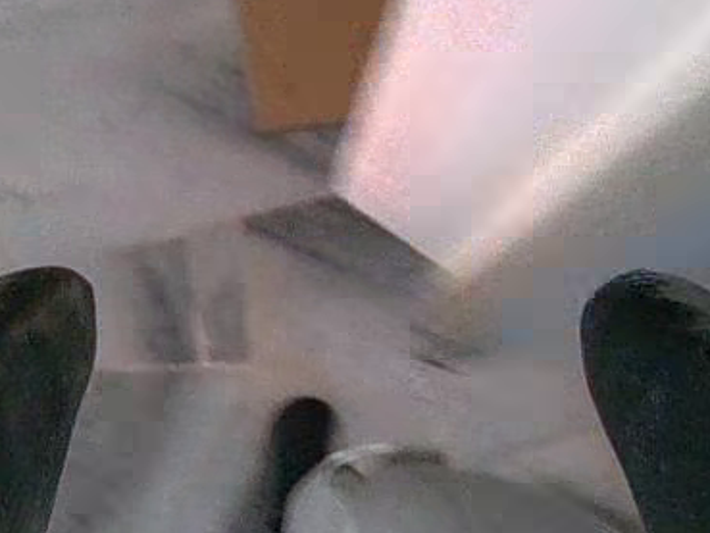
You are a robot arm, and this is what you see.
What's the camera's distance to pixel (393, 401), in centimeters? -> Somewhere near 68.7 cm.
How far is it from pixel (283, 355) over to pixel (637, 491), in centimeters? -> Estimated: 60.4 cm.
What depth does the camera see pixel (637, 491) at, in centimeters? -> It's about 9.0 cm away.
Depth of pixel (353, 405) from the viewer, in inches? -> The camera is 26.8 in from pixel (353, 405).
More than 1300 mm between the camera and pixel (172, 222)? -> No
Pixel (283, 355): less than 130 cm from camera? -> Yes
